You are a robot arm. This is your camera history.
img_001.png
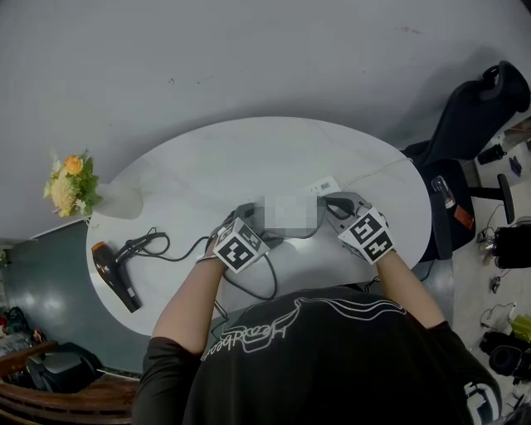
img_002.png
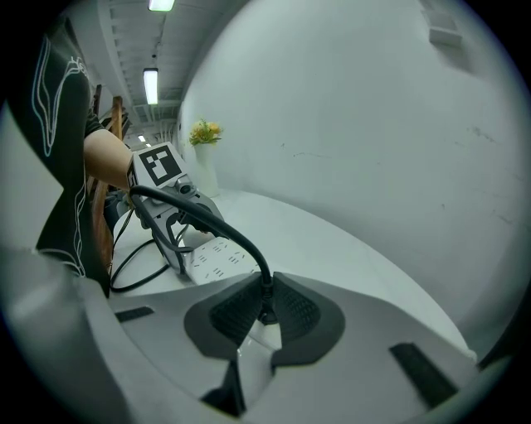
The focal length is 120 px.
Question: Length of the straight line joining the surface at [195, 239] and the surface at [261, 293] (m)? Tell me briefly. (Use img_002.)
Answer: ~0.245 m

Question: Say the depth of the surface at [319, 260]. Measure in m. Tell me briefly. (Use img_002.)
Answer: It's roughly 0.225 m from the lens.

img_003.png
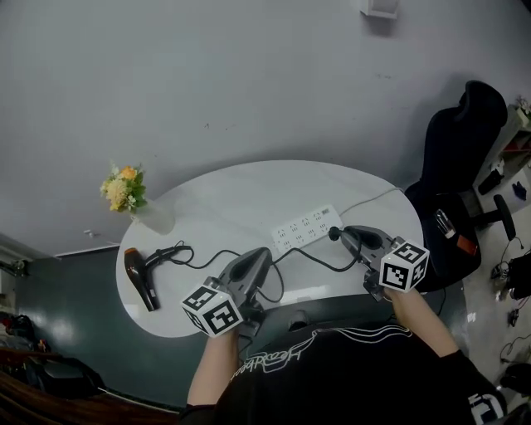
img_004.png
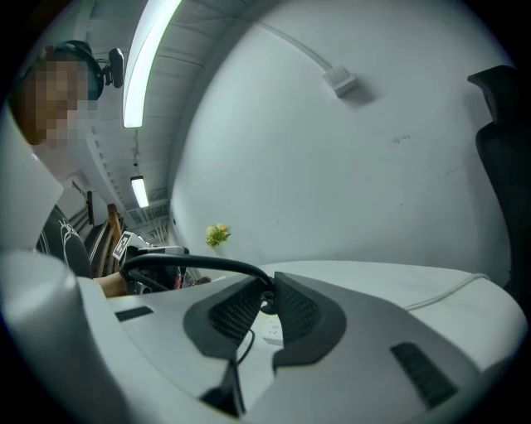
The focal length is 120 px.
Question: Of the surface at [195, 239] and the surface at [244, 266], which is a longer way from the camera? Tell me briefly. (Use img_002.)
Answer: The surface at [195, 239] is the farther one.

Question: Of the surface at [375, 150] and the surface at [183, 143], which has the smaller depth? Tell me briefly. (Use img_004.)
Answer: The surface at [375, 150] is in front.

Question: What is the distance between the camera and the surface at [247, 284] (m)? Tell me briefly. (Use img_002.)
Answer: It's about 0.088 m away.

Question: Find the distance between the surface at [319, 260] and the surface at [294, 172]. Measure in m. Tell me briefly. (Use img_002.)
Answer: Just about 0.315 m.

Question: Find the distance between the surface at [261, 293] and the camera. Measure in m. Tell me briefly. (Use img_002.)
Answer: 0.101 m.

